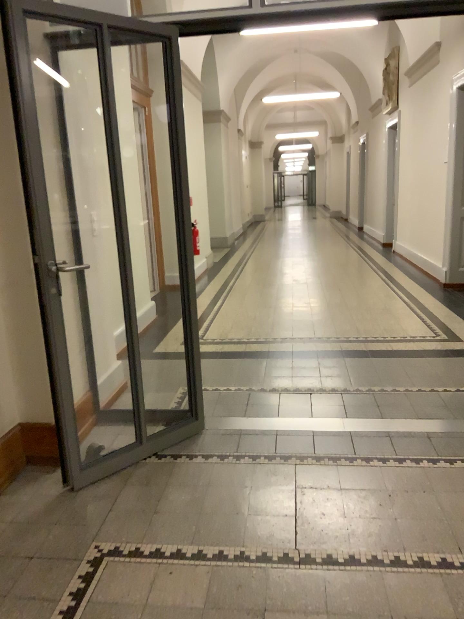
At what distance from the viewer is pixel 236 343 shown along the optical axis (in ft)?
14.7

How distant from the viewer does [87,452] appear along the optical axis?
2.47 meters

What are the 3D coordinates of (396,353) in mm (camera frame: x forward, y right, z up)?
(4109, 1312, -399)

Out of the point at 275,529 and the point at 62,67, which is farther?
the point at 62,67

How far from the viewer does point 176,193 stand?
8.75 ft

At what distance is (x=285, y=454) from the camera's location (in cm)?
262

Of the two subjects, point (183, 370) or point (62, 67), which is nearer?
point (62, 67)

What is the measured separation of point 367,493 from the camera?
227 centimetres

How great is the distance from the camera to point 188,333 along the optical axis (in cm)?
285

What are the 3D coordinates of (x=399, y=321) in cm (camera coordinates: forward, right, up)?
(490, 159, -18)

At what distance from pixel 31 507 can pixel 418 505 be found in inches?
65.4

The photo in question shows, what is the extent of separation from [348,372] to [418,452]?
1185mm

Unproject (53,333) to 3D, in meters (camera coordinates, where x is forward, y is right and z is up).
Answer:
(2.23, -0.77, -0.13)

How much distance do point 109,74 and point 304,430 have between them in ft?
7.04

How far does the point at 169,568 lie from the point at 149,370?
6.99ft

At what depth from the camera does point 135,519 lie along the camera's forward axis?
7.08 ft

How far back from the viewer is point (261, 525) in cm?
209

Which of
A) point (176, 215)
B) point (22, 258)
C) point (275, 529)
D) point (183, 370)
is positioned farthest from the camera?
point (183, 370)

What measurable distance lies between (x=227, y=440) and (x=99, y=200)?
168cm

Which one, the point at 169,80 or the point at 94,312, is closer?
the point at 169,80

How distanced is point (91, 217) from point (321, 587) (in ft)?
7.75

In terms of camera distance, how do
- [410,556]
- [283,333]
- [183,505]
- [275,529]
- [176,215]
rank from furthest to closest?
[283,333], [176,215], [183,505], [275,529], [410,556]

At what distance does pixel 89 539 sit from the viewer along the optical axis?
2.06m
